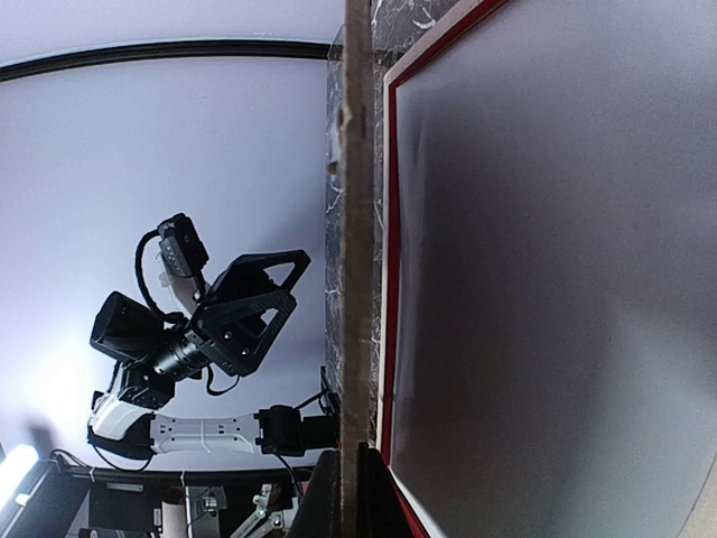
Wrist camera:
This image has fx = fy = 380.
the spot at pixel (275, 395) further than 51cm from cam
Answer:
Yes
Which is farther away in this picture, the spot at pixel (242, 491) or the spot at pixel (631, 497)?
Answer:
Probably the spot at pixel (242, 491).
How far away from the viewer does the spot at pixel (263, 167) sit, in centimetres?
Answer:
It's roughly 78cm from the lens.
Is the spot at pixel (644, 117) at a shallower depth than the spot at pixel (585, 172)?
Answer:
Yes
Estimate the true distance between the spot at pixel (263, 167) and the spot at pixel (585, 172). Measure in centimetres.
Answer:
That's roughly 72cm.
